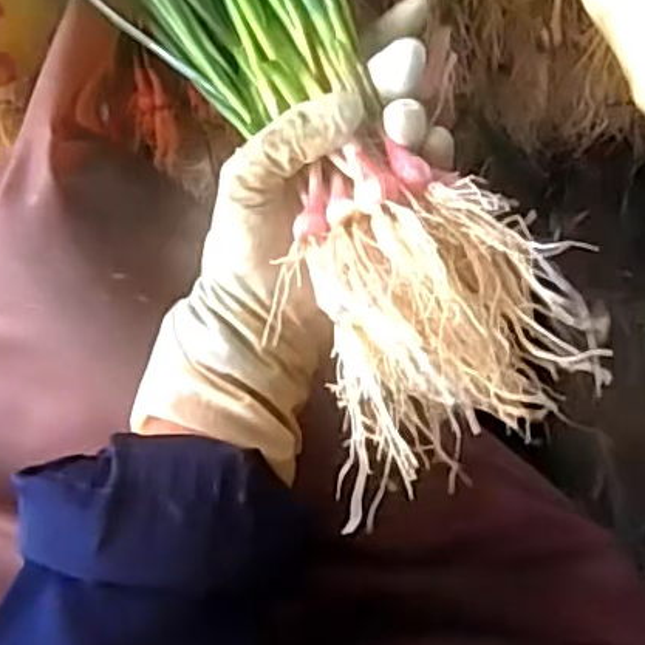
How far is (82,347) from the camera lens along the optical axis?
388mm

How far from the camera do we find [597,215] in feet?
2.122

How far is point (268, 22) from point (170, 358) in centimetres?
15.3

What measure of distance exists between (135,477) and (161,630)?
0.173ft

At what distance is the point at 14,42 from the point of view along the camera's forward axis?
1.702ft

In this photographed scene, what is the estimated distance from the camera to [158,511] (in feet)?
1.104

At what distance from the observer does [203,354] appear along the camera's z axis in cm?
36.5

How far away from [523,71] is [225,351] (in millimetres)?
254

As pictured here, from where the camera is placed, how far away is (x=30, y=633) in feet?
1.066

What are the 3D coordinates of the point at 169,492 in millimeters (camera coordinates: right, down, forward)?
(-57, 61, 339)

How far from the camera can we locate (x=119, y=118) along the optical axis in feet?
1.826

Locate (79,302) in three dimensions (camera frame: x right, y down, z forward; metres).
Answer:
(-0.106, -0.010, 0.383)

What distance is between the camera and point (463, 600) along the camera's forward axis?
1.448 feet

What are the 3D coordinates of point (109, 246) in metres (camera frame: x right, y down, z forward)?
(-0.093, -0.034, 0.382)

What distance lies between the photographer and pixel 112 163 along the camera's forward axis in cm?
39.5
